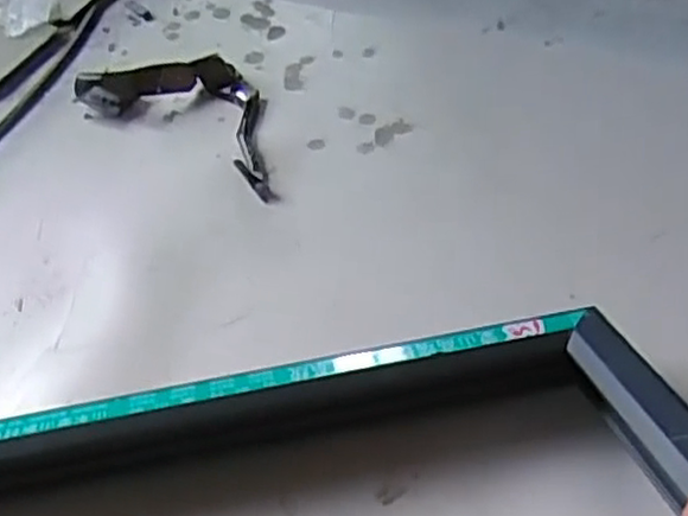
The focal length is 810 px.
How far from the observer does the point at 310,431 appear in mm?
619

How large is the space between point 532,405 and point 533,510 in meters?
0.089

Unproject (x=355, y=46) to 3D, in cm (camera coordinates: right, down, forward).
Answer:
(1.4, -25.8, 100.6)

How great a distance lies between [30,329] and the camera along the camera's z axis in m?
0.731

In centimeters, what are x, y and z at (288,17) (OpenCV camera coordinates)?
(-7.1, -31.0, 106.3)

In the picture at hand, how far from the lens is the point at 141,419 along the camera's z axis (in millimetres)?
569

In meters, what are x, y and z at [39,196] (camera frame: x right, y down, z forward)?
(-0.316, -0.063, 0.844)

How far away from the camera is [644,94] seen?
3.105 feet

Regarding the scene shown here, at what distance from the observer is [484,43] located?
1006mm

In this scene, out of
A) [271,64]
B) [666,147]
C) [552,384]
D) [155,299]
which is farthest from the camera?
[271,64]

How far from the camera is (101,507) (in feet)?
1.967

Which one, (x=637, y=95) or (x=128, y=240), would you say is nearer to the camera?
(x=128, y=240)

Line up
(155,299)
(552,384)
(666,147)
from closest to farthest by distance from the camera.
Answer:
(552,384) < (155,299) < (666,147)

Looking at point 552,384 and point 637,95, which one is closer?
point 552,384

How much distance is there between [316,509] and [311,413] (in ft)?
0.243

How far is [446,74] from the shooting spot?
3.185 feet

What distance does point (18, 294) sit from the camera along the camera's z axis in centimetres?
76.0

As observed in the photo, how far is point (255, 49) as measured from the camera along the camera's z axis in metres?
1.021

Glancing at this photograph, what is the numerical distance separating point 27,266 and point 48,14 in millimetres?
427

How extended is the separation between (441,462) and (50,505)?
0.300 metres

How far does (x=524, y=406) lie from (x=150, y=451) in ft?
0.977

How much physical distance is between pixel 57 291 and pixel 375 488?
35.3 centimetres
